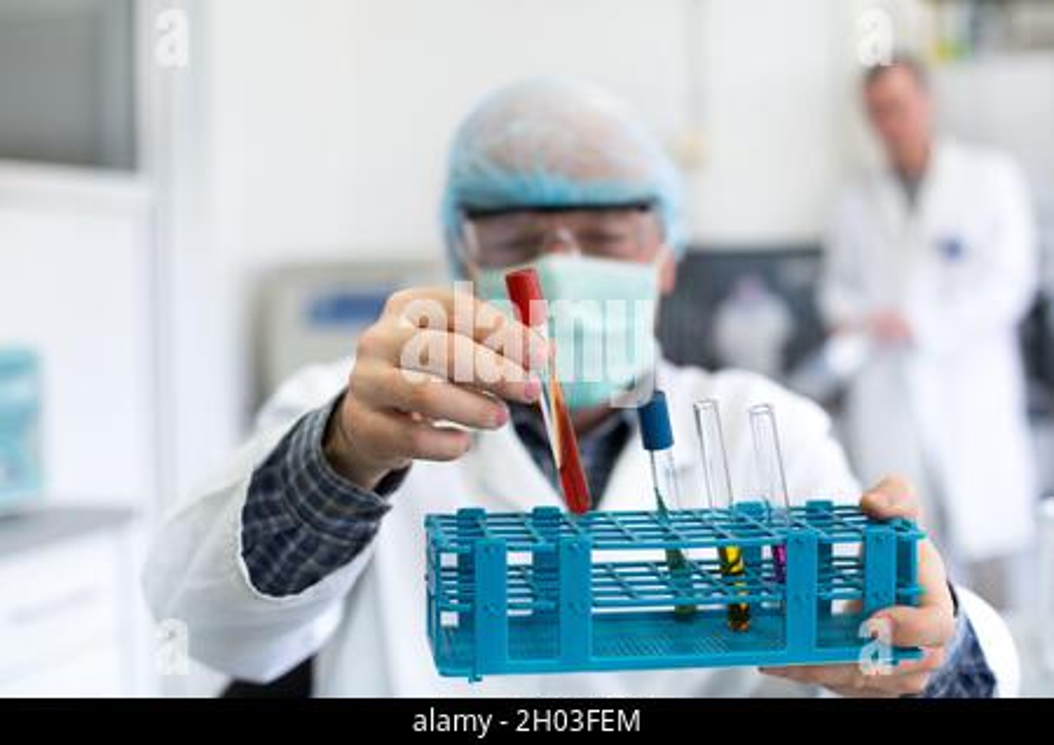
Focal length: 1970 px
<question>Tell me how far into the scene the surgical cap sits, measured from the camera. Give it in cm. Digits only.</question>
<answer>182</answer>
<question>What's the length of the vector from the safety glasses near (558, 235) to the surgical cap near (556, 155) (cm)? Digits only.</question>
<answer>11</answer>
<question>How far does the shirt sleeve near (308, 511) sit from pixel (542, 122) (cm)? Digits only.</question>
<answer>48</answer>
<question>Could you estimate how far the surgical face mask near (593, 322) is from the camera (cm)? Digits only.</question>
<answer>156</answer>
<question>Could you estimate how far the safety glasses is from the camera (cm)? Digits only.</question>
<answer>174</answer>
